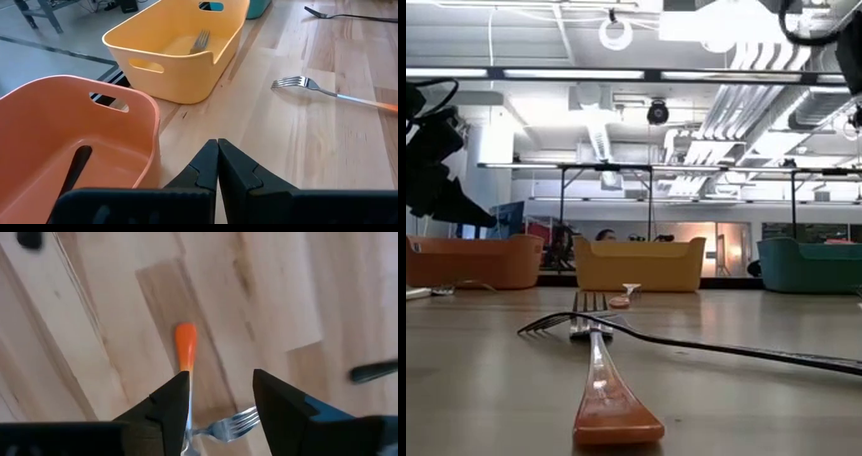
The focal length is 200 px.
- Q: lateral offset of the red-handled fork at (185,347) from the end effector's fingertips. Reply in plain English.
- 24 mm left, roughly.
- What's the remaining forward stroke to the red-handled fork at (185,347)? Reply in plain English.
- Something like 58 mm.
